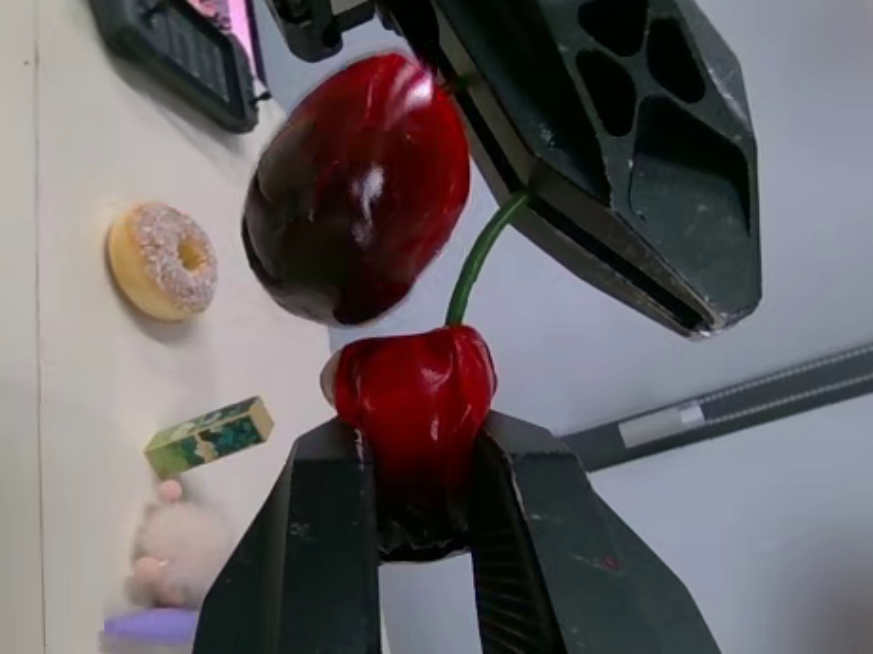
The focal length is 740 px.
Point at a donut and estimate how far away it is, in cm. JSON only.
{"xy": [163, 258], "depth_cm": 44.4}
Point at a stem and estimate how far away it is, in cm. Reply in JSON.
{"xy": [517, 201], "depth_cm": 9.0}
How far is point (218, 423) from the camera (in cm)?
40.2
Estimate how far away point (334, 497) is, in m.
0.073
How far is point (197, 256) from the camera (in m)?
0.477
